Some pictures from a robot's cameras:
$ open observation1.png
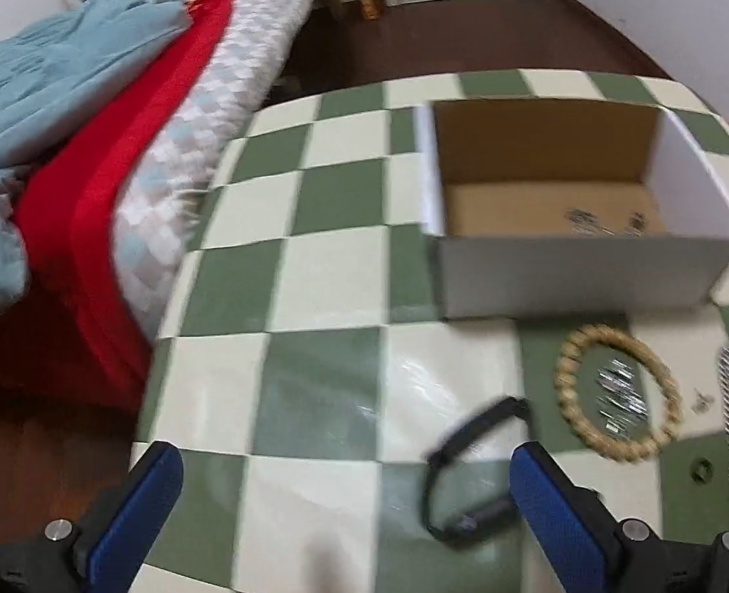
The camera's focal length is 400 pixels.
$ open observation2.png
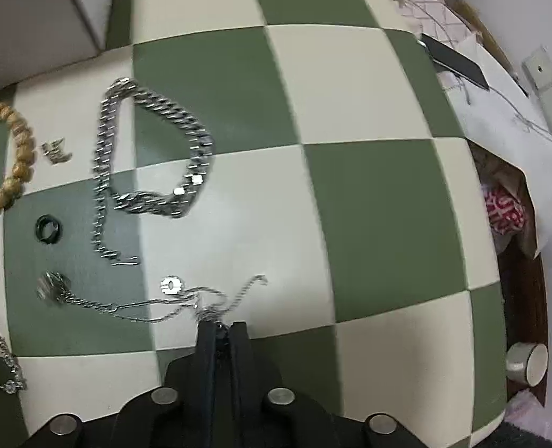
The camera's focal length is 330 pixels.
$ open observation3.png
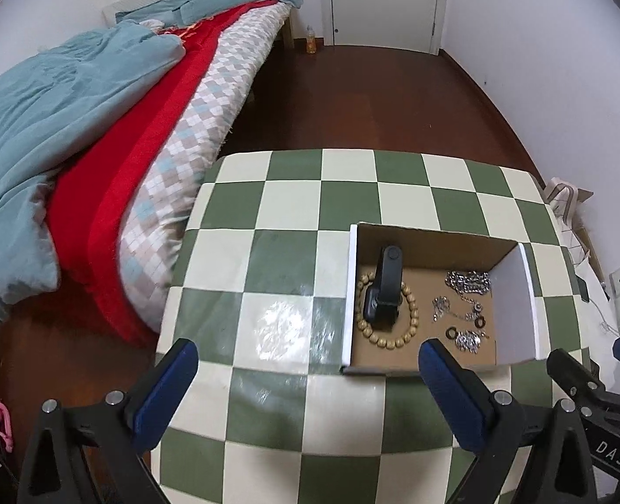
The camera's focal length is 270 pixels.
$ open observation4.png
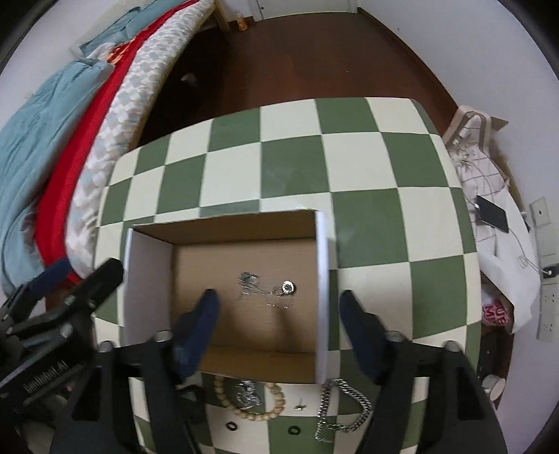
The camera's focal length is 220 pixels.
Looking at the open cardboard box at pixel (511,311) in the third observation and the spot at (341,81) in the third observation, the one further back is the spot at (341,81) in the third observation.
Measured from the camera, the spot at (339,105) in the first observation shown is 15.0 inches away.
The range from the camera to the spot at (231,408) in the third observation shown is 8.6 inches.
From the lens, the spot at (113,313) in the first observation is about 13.6 inches away.
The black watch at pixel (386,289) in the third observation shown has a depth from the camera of 8.6 inches.
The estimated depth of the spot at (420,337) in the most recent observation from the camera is 6.4 inches.
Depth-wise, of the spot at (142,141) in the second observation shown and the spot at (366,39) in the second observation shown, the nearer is the spot at (142,141) in the second observation shown.
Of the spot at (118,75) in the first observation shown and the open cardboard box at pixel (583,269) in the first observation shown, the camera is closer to the open cardboard box at pixel (583,269) in the first observation shown.
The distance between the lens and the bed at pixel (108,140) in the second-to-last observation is 14.6 inches.
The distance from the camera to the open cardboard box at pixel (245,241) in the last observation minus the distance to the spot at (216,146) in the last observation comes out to -1.6 inches.
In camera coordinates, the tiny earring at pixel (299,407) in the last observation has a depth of 6.6 inches.
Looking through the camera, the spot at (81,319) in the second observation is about 4.5 inches away.
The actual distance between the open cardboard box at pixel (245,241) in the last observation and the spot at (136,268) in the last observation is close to 4.5 inches.
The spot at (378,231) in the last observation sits 7.7 inches from the camera.
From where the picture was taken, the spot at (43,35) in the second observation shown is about 4.5 inches away.
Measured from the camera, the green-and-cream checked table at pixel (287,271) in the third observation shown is 11.2 inches away.
